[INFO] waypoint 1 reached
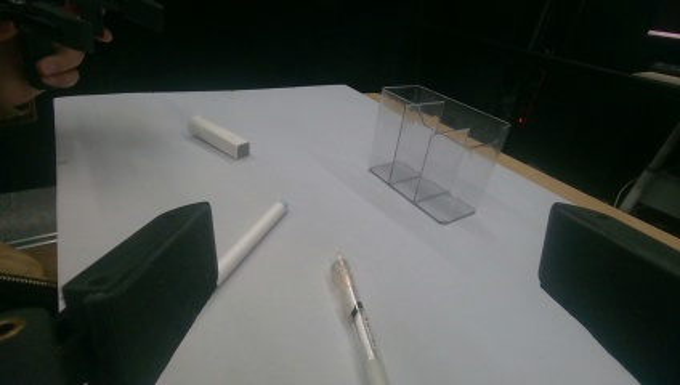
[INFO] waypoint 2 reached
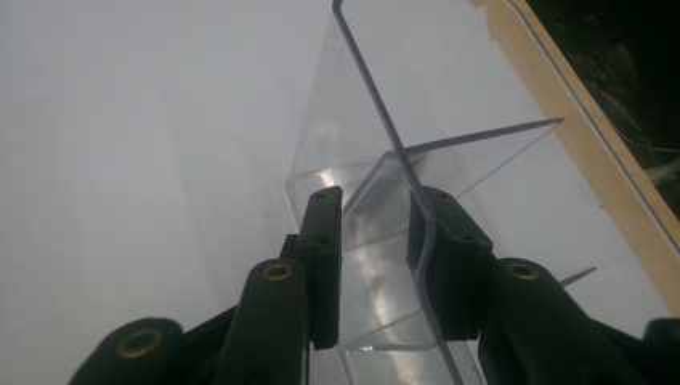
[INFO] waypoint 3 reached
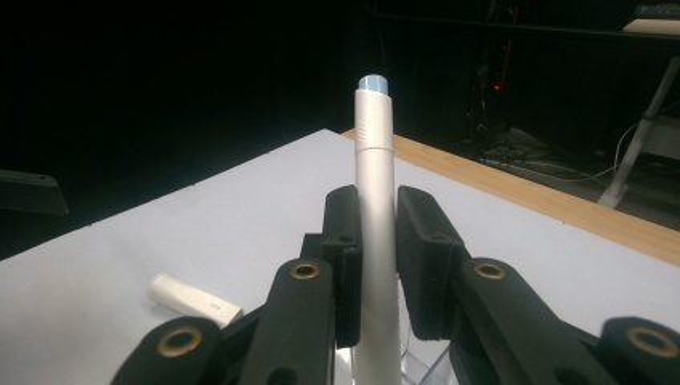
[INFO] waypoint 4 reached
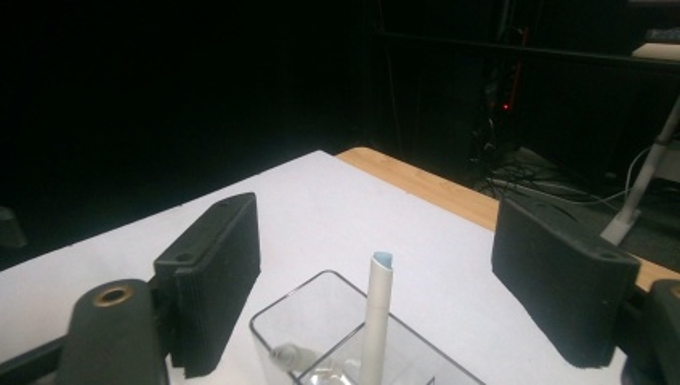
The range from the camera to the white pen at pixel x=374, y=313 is 18.4 cm.
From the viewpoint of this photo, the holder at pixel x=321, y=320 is 22.9 cm away.
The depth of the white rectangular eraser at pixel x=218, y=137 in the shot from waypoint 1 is 40.8 cm.
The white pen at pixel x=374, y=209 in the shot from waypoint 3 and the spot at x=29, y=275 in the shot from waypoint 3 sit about 41.6 cm from each other.
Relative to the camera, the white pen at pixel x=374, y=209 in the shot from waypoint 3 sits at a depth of 9.6 cm.
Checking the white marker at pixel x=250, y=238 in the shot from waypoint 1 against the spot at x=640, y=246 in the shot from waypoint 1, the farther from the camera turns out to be the white marker at pixel x=250, y=238 in the shot from waypoint 1.
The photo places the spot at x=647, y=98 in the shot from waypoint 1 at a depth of 135.9 cm.
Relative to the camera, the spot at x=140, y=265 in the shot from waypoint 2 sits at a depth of 14.0 cm.
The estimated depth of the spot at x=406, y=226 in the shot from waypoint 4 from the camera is 42.2 cm.
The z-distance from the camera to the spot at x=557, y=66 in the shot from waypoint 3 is 154.7 cm.
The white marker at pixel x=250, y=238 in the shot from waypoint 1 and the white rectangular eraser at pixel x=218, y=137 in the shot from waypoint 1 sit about 18.2 cm from each other.
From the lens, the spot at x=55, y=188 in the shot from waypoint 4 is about 65.5 cm away.
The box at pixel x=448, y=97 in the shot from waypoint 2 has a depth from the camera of 23.0 cm.
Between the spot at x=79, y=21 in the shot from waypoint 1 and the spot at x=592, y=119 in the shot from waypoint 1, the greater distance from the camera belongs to the spot at x=592, y=119 in the shot from waypoint 1.
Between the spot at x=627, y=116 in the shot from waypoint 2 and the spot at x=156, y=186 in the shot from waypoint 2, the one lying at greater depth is the spot at x=627, y=116 in the shot from waypoint 2.
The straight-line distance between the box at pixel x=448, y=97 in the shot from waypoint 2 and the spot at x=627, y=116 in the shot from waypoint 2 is 165.5 cm.
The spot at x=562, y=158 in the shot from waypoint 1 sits 173.8 cm from the camera.
